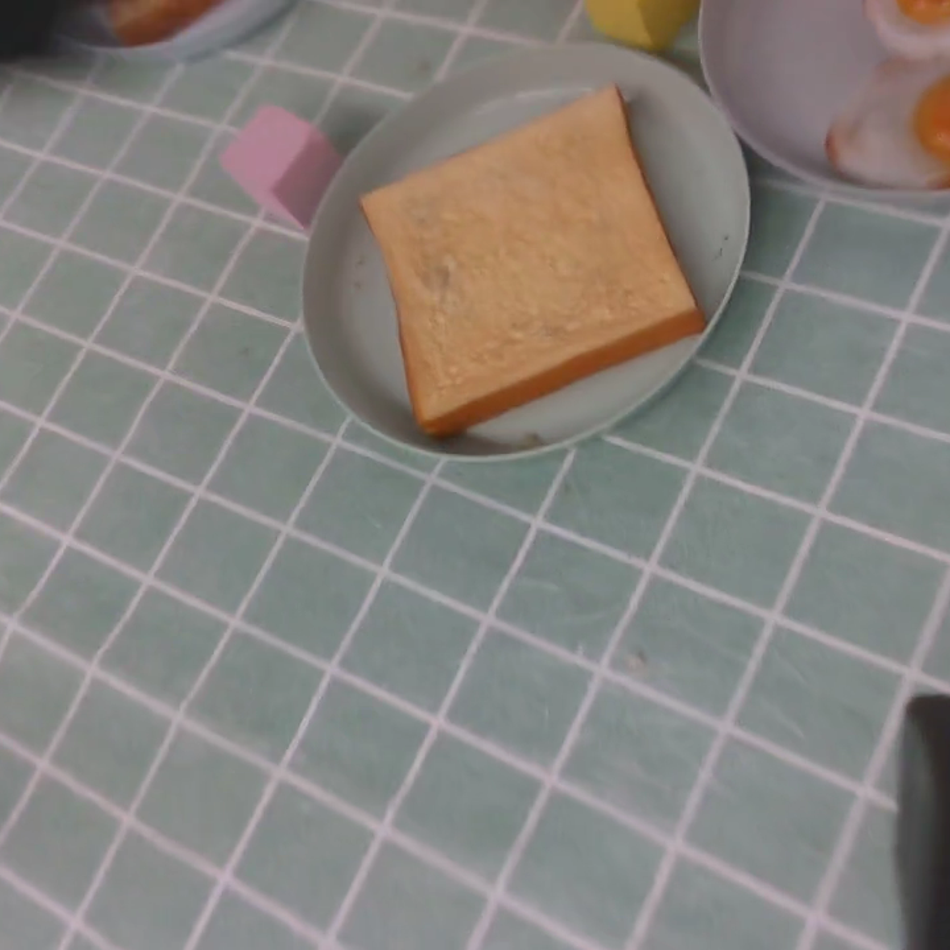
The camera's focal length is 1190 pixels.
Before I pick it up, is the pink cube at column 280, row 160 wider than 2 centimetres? yes
